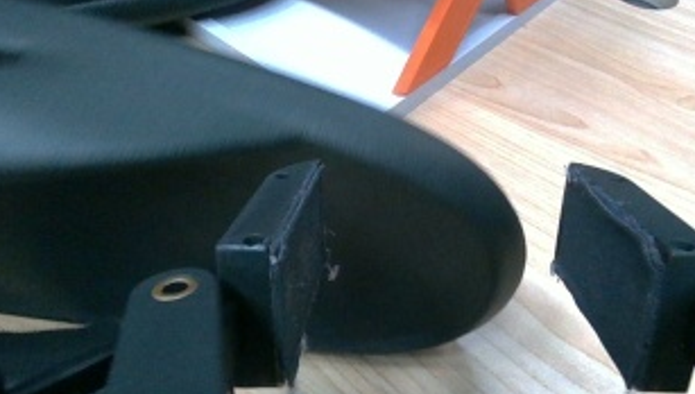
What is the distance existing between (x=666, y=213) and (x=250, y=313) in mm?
67

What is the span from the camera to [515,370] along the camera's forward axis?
164 mm

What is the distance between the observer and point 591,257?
8.6cm

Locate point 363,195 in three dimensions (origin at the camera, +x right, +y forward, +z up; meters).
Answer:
(0.004, 0.119, 0.000)

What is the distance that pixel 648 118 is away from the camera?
0.798 feet

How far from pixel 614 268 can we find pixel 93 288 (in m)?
0.15

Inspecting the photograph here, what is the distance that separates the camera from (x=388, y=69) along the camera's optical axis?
0.25m

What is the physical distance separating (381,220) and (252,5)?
0.21 metres

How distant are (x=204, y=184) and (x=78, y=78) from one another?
0.04m

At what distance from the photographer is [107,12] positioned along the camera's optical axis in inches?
9.75

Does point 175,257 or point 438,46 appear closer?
point 175,257

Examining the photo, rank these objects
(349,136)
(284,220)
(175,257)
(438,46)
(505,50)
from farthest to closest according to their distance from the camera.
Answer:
(505,50) → (438,46) → (175,257) → (349,136) → (284,220)

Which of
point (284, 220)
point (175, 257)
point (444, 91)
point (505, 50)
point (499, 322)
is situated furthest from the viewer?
point (505, 50)

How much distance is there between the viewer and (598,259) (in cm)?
8.4

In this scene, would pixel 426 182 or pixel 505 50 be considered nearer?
pixel 426 182

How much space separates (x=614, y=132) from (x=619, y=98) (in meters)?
0.03

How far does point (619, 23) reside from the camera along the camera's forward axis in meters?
0.30

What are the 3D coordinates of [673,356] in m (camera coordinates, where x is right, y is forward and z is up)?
(0.049, 0.071, -0.024)

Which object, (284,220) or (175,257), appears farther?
(175,257)

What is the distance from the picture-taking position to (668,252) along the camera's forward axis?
66mm

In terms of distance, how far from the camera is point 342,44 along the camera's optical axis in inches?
10.49

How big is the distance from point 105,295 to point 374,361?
0.09 m

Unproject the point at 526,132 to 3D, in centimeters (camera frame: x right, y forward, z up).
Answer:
(8.9, 23.7, 3.2)
